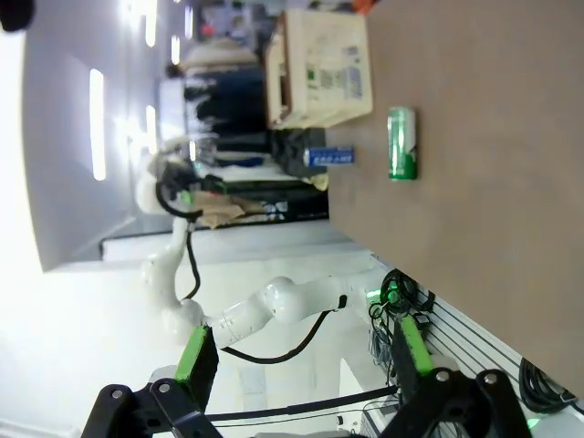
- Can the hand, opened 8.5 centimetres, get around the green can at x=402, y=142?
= Yep
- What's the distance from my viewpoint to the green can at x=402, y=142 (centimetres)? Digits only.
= 56.5
